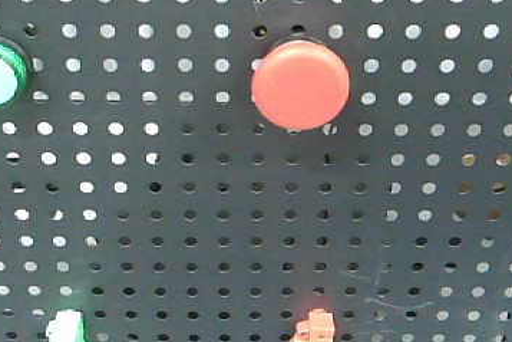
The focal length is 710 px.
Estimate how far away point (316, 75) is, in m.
0.274
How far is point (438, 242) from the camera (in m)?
0.342
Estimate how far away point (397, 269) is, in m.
0.349
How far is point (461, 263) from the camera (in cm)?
34.8
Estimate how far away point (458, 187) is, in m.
0.327
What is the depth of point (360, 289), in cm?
35.5
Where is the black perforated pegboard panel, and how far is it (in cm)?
(492, 216), 33.5 cm
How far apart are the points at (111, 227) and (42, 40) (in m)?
0.099
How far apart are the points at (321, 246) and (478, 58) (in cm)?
11.7
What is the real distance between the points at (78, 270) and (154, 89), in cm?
11.0
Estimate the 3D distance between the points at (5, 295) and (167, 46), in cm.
16.5
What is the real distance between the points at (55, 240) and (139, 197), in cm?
5.0
